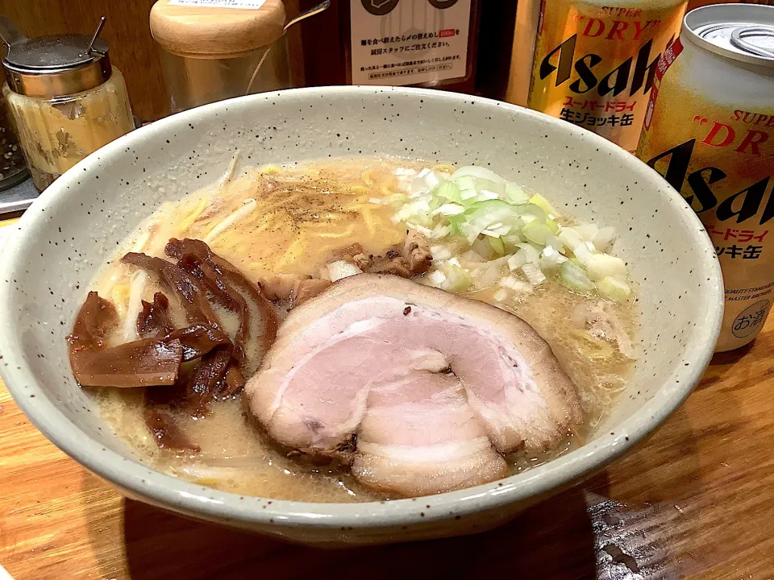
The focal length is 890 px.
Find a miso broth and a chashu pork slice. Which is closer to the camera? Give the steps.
Miso broth: pixel (302, 246), depth ≈ 30.3 cm
Chashu pork slice: pixel (412, 385), depth ≈ 23.4 cm
Compare the depths: 23.4 < 30.3
Closer: chashu pork slice
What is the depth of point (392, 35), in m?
0.363
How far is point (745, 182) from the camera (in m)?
0.260
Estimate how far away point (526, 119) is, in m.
0.310
